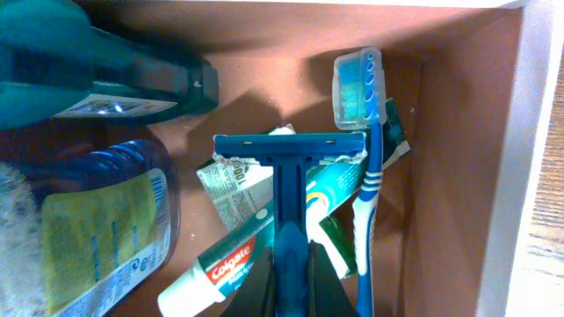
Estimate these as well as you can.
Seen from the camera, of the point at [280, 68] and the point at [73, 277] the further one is the point at [280, 68].
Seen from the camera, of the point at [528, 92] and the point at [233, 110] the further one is the point at [233, 110].
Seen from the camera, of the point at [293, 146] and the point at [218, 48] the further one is the point at [218, 48].
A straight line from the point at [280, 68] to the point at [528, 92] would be 119 millimeters long.
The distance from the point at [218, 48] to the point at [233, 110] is 36 millimeters.
